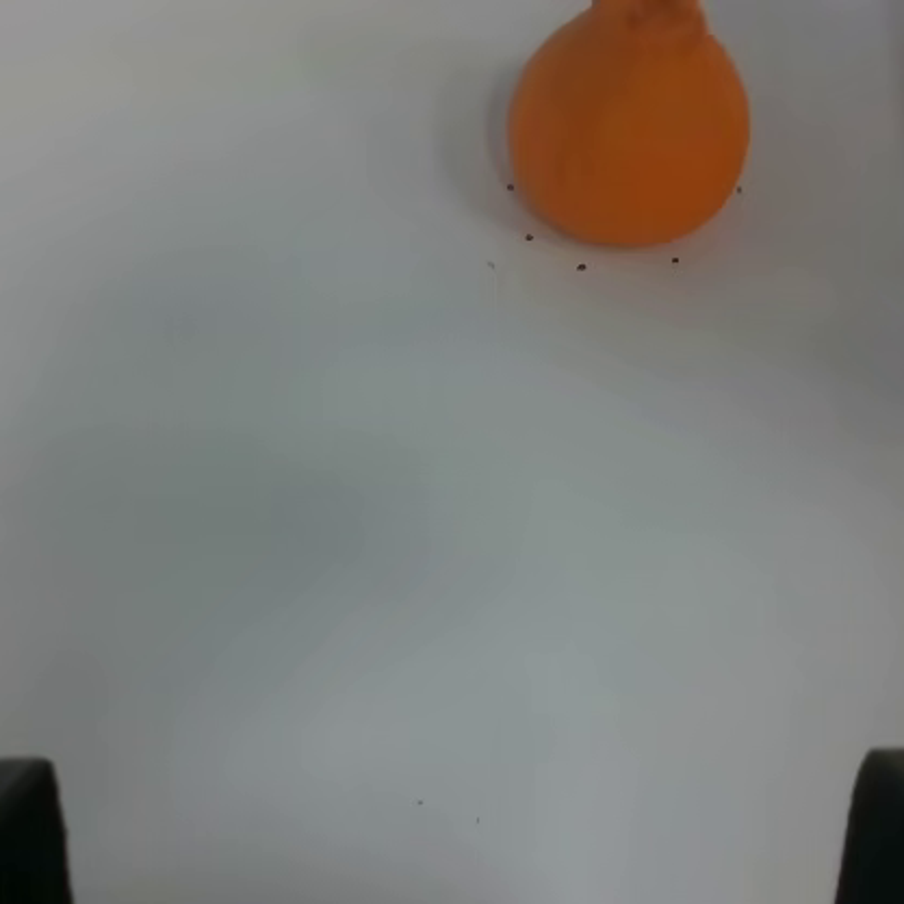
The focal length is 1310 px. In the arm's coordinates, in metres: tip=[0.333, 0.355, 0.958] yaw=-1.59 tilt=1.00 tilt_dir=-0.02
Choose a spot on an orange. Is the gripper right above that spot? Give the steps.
Orange: pixel (627, 131)
Spot straight below the gripper: below the image
Error right in the image ≈ 0.065 m
Error up in the image ≈ 0.299 m
Image right, in the arm's axes = (cos(yaw), sin(yaw)) = (cos(-1.59), sin(-1.59)) = (-0.019, -1.000)
Image up, in the arm's axes = (-sin(yaw), cos(yaw)) = (1.000, -0.019)
Move = error right * image right + error up * image up = 0.065 * (-0.019, -1.000) + 0.299 * (1.000, -0.019) = (0.298, -0.071) m
Goal = tip + move = (0.333, 0.355) + (0.298, -0.071) = (0.631, 0.284) m
Length of the move = sqrt(0.298^2 + (-0.071)^2) = 0.306 m
Lined up (within 0.02 m)? 0.306 >= 0.02, so no
